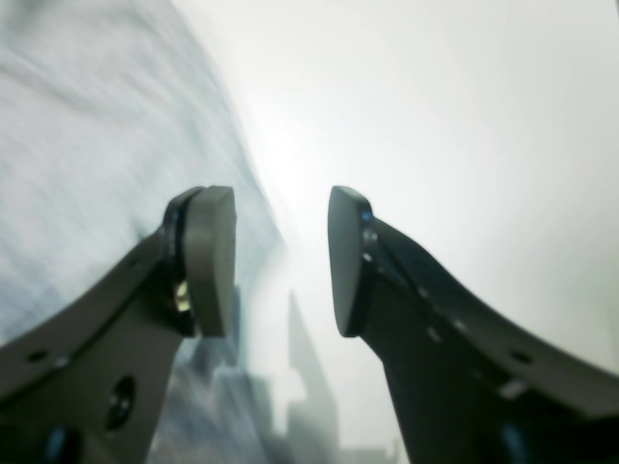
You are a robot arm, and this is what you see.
> Tell which is farther away: the surface at x=497, y=96 or the surface at x=134, y=91.
A: the surface at x=497, y=96
B: the surface at x=134, y=91
A
> For the surface at x=46, y=165 and the surface at x=477, y=201, whose distance to the camera is larger?
A: the surface at x=46, y=165
B: the surface at x=477, y=201
B
> Tell me how far it is between the surface at x=477, y=201 and the surface at x=551, y=163.
A: 42 millimeters
B: 74 millimeters
B
> Is the surface at x=29, y=164 located more distant from the camera compared to the surface at x=551, y=163?
A: Yes
B: No
B
> From the camera's point of view, is the surface at x=558, y=145 more than 100 millimeters away?
A: Yes
B: No
A
> The surface at x=497, y=96 to the surface at x=29, y=164, how far?
A: 482 millimeters
B: 340 millimeters
B
> How far apart, point to point, are the surface at x=134, y=91 and the surface at x=558, y=145?
A: 323 millimeters
B: 193 millimeters
C: 538 millimeters
A
